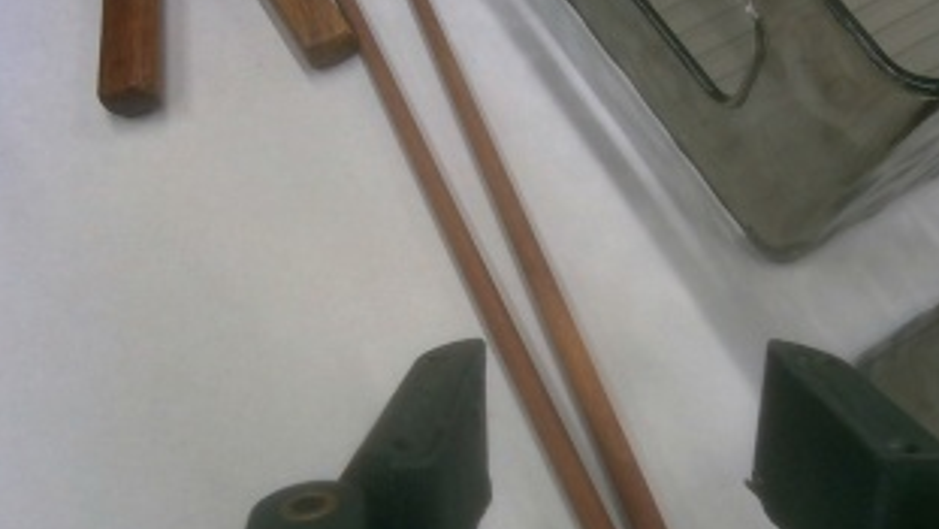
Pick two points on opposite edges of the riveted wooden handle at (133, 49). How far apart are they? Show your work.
Real size: about 1.6 cm
Opposite edges: (101, 49), (161, 49)
Size in the image = 161 - 101 = 60 px
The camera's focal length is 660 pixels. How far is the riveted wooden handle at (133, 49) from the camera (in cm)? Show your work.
Distance from the camera = focal length * real size / size in the image = 660 * 1.6 / 60 = 17.6 cm
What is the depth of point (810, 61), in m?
0.129
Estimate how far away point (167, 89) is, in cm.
19.6
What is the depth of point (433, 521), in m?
0.070
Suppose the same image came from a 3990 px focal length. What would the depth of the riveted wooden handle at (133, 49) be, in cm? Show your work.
Distance from the camera = focal length * real size / size in the image = 3990 * 1.6 / 60 = 106.4 cm
